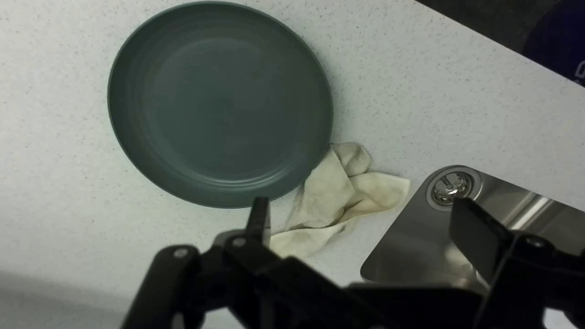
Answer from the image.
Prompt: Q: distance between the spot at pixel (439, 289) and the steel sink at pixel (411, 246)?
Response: Approximately 63.0 centimeters

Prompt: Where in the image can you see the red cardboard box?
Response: The camera can't see the red cardboard box from here.

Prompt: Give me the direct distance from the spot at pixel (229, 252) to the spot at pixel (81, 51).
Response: Approximately 36.9 centimeters

